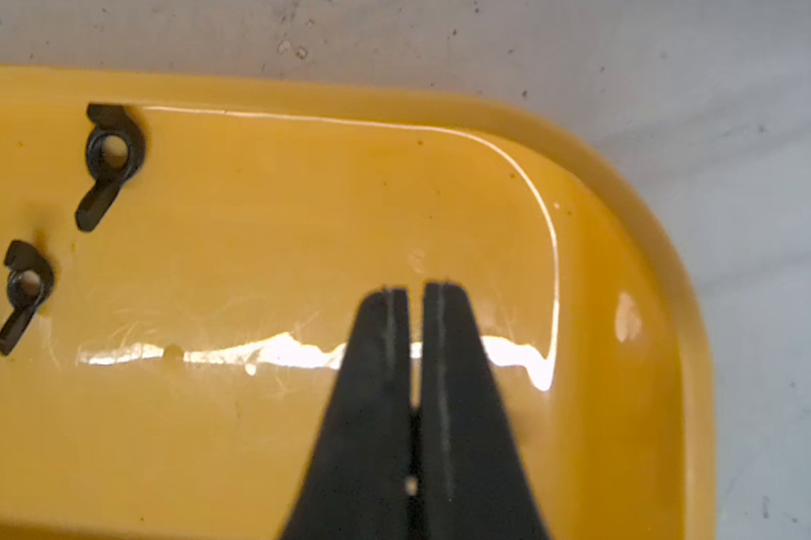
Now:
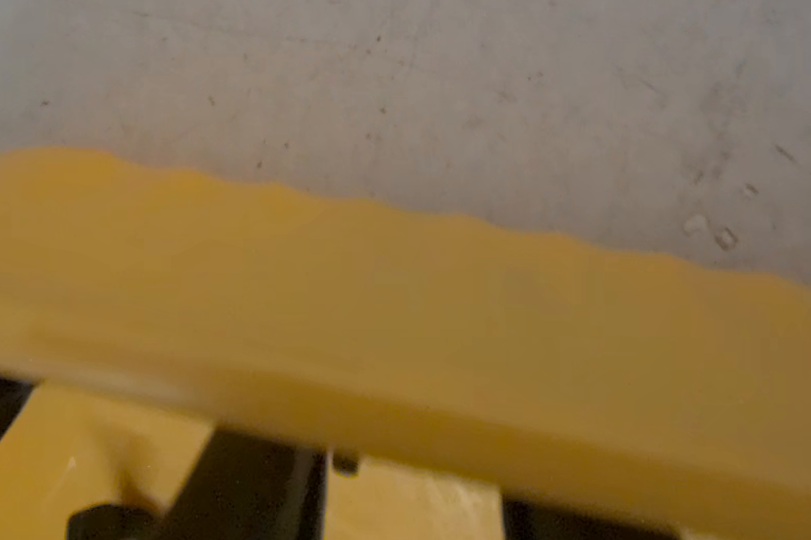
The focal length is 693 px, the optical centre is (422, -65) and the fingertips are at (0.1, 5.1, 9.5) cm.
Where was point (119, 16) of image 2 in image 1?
out of view
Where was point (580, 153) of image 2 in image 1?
[218, 17]
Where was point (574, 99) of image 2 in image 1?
out of view
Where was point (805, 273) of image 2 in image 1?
[345, 65]
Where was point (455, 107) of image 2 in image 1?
[145, 2]
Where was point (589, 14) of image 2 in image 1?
out of view
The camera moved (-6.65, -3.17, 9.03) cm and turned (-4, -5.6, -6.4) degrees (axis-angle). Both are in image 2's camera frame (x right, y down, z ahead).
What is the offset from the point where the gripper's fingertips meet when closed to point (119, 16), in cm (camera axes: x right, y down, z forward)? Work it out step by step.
Same point in image 1: out of view, so can't triangulate
Depth ≈ 12.6 cm
Right of the camera = (x - centre x) * depth / focal length = (119 - 422) * 12.6 / 693 = -5.5 cm
Down from the camera = (y - centre y) * depth / focal length = (16 - (-65)) * 12.6 / 693 = 1.5 cm
Offset = (right, down, depth) - fingertips = (-5.5, 1.5, 12.6) - (0.1, 5.1, 9.5) = (-5.6, -3.6, 3.1) cm
Between the fingers? no
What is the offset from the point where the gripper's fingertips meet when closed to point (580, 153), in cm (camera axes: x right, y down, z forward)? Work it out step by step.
Same point in image 1: (218, 17)
Lens distortion: small
Corrected for the turn = (218, 17) rotated by (4, 5.6, 6.4) degrees = (286, -52)
Disparity in x = 286 - 580 = -294 px
Pixels from centre = 286 - 422 = -136 px
Depth = (focal length * move right - pixels from centre * move ahead) / disparity = (693 * (-6.65) - (-136) * 9.03) / (-294) = (-4608.45 - (-1228.08)) / (-294) = -3380.37 / (-294) = 11.5 cm
Right of the camera ≈ 2.6 cm
Down from the camera ≈ 3.4 cm
Offset = (right, down, depth) - fingertips = (2.6, 3.4, 11.5) - (0.1, 5.1, 9.5) = (2.5, -1.7, 2.0) cm
Between the fingers? no
